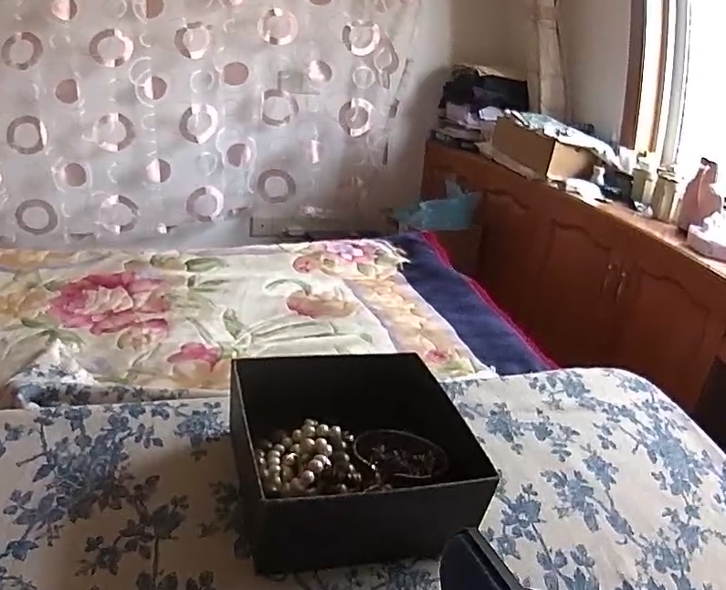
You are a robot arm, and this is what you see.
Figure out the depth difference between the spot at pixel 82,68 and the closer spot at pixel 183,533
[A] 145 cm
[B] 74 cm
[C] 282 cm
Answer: [A] 145 cm
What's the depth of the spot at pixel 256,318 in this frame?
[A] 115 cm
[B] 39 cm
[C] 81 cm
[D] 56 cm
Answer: [A] 115 cm
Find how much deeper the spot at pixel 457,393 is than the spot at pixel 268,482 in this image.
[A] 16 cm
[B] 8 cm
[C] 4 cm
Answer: [A] 16 cm
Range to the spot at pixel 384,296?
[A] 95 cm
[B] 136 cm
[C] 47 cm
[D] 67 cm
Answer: [B] 136 cm
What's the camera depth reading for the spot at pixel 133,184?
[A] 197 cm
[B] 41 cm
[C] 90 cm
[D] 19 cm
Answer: [A] 197 cm
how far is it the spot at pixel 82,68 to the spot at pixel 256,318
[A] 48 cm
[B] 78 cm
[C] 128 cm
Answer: [C] 128 cm
